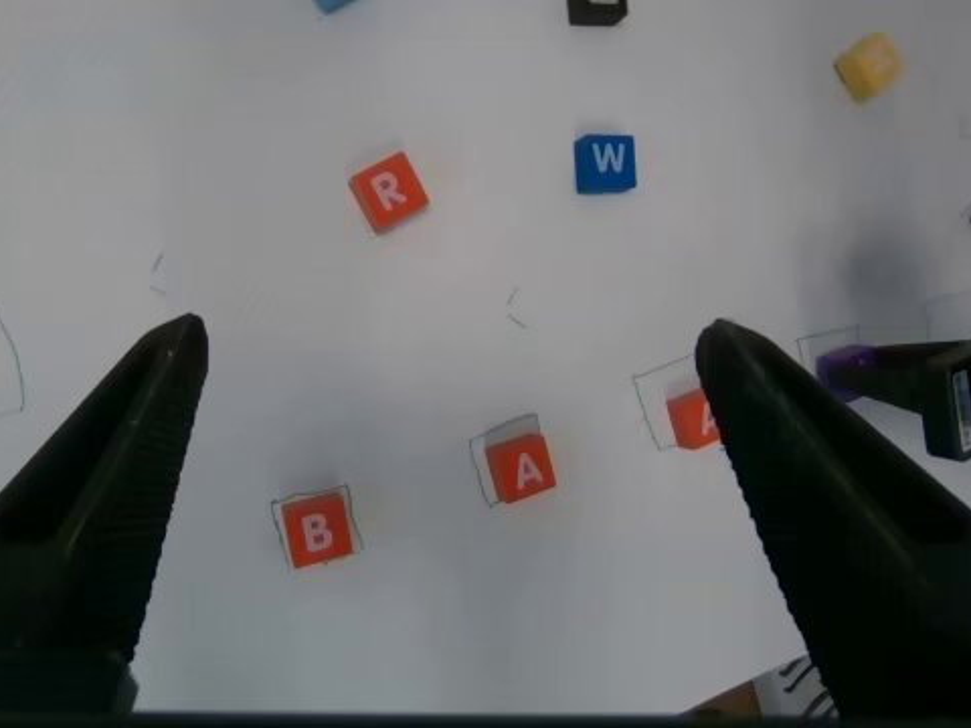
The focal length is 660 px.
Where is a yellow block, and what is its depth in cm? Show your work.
Pixel: (868, 63)
Edge pixels: (856, 45), (885, 88)
Size in pixels = √((885 - 856)² + (88 - 45)²) = 52 px
Actual size ≈ 3.4 cm
Distance = focal length · actual size / size in pixels = 660 · 3.4 / 52 = 43.2 cm
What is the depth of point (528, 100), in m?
0.36
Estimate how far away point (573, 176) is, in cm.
37.0
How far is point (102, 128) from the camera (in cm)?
30.6
